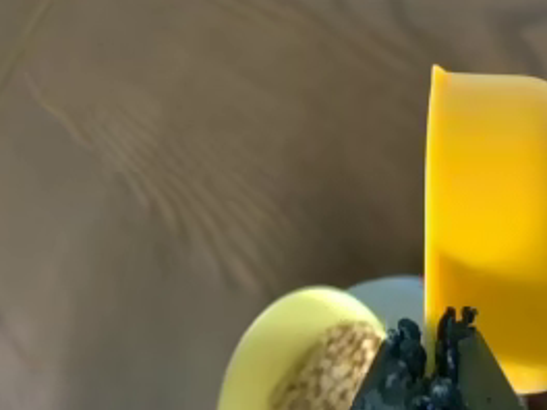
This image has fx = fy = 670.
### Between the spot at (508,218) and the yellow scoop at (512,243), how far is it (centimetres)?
~0.4 centimetres.

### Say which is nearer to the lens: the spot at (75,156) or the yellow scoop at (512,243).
The yellow scoop at (512,243).

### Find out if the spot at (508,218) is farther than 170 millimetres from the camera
No.

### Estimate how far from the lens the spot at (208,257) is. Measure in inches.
~21.6 inches.

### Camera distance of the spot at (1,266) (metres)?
~0.803 metres.

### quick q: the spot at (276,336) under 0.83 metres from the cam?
Yes.

